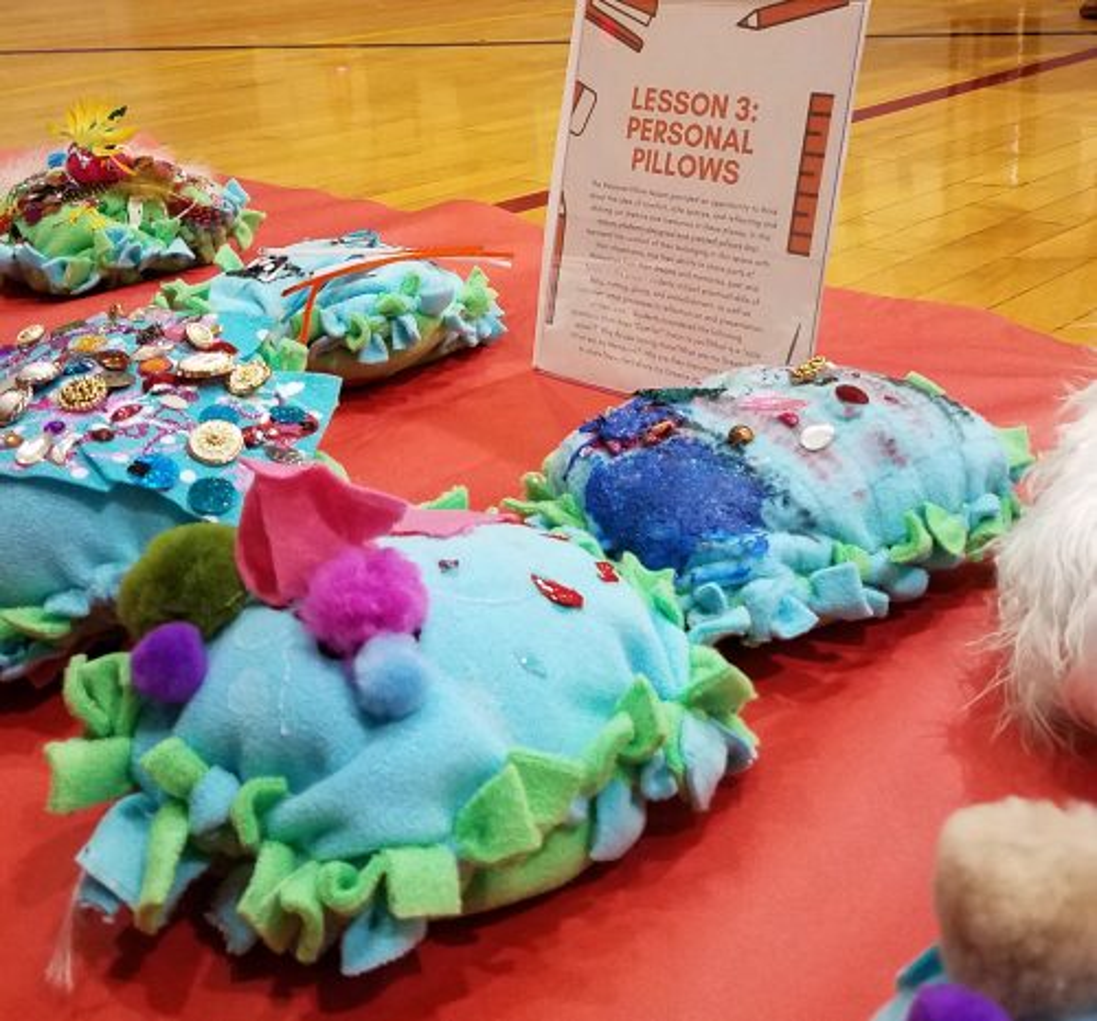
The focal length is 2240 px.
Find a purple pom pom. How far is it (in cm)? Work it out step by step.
Position in the image: (363, 598)
Endpoints: (301, 618), (422, 580)
Span in pixels = √((422 − 301)² + (618 − 580)²) = 127 px
Physical span ≈ 5.5 cm
Depth = focal length × physical span ÷ span in pixels = 2240 × 5.5 ÷ 127 = 97.0 cm
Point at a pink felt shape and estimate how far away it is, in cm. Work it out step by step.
Position in the image: (303, 525)
Endpoints: (238, 561), (380, 492)
Span in pixels = √((380 − 238)² + (561 − 492)²) = 158 px
Physical span ≈ 7.0 cm
Depth = focal length × physical span ÷ span in pixels = 2240 × 7.0 ÷ 158 = 99.2 cm
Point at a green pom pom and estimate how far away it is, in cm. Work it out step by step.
Position in the image: (185, 580)
Endpoints: (119, 615), (233, 554)
Span in pixels = √((233 − 119)² + (615 − 554)²) = 129 px
Physical span ≈ 5.8 cm
Depth = focal length × physical span ÷ span in pixels = 2240 × 5.8 ÷ 129 = 100.7 cm
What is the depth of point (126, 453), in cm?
120.1
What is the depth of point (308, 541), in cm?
98.9
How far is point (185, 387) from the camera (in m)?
1.27
